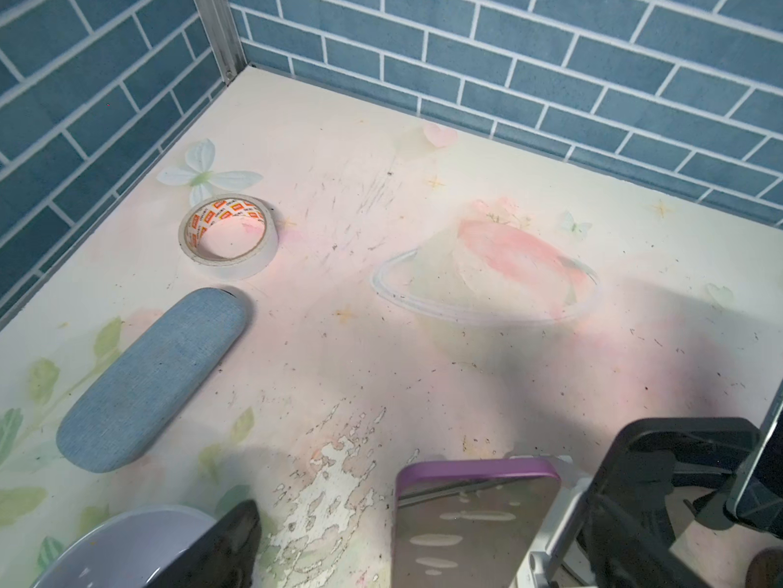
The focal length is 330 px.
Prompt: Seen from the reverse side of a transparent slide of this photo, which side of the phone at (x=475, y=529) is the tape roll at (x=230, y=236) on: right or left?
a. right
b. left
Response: a

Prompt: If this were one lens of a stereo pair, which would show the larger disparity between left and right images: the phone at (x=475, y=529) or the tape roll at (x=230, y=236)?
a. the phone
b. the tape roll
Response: a

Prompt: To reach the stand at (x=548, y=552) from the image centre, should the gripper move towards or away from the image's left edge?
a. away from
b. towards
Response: a

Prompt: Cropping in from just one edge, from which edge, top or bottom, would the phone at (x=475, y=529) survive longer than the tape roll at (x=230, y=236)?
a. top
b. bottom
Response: a

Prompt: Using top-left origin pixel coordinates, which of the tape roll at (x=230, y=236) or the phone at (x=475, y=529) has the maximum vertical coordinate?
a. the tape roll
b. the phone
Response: b

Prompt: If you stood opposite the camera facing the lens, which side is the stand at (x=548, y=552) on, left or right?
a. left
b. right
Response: a

